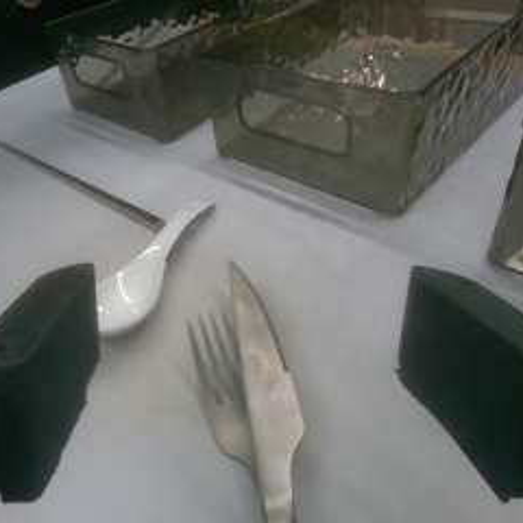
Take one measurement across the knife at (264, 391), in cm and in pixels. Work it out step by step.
True span: about 1.8 cm
Edges: (248, 394), (293, 387)
Span in pixels = sqrt((293 - 248)^2 + (394 - 387)^2) = 46 px
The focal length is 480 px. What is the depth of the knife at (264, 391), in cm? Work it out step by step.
Depth = focal length * true span / span in pixels = 480 * 1.8 / 46 = 18.8 cm
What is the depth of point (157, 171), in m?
0.361
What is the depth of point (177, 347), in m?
0.234
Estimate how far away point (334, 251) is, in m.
0.267
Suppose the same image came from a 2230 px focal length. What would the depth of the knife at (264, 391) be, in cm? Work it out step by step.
Depth = focal length * true span / span in pixels = 2230 * 1.8 / 46 = 87.3 cm
